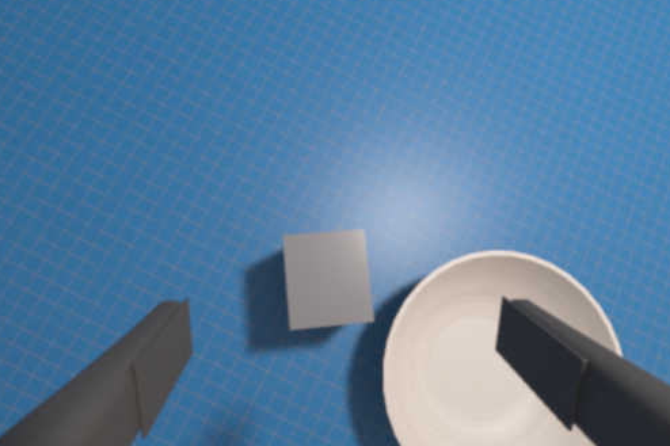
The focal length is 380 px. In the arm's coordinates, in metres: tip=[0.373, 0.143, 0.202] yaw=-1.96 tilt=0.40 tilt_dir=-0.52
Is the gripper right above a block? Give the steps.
Block: at (327, 278)
Spot straight below the gripper: (313, 309)
Error right in the image: about 0.008 m
Error up in the image: about 0.017 m
Image right, in the arm's axes = (cos(yaw), sin(yaw)) = (cos(-1.96), sin(-1.96)) = (-0.379, -0.925)
Image up, in the arm's axes = (-sin(yaw), cos(yaw)) = (0.925, -0.379)
Move = error right * image right + error up * image up = 0.008 * (-0.379, -0.925) + 0.017 * (0.925, -0.379) = (0.013, -0.014) m
New position = tip + move = (0.373, 0.143) + (0.013, -0.014) = (0.386, 0.129) m
Distance to move = sqrt(0.013^2 + (-0.014)^2) = 0.019 m
Lined up (within 0.02 m)? 0.019 < 0.02, so yes
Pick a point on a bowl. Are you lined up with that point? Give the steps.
Bowl: at (479, 396)
Spot straight below the gripper: (313, 309)
Error right in the image: about 0.125 m
Error up in the image: about -0.064 m
Image right, in the arm's axes = (cos(yaw), sin(yaw)) = (cos(-1.96), sin(-1.96)) = (-0.379, -0.925)
Image up, in the arm's axes = (-sin(yaw), cos(yaw)) = (0.925, -0.379)
Move = error right * image right + error up * image up = 0.125 * (-0.379, -0.925) + (-0.064) * (0.925, -0.379) = (-0.107, -0.091) m
New position = tip + move = (0.373, 0.143) + (-0.107, -0.091) = (0.266, 0.052) m
Distance to move = sqrt((-0.107)^2 + (-0.091)^2) = 0.140 m
Lined up (within 0.02 m)? 0.140 >= 0.02, so no
